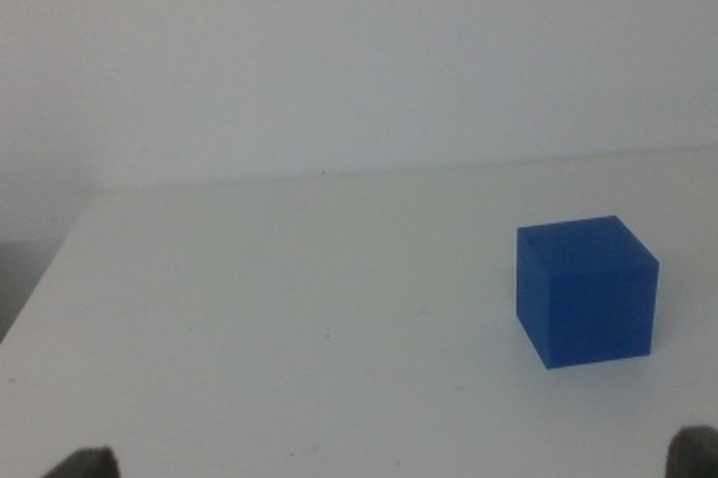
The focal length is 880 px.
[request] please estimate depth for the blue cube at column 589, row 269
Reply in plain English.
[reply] 15.5 inches from the camera.
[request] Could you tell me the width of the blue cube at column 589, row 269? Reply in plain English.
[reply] About 2.7 inches.
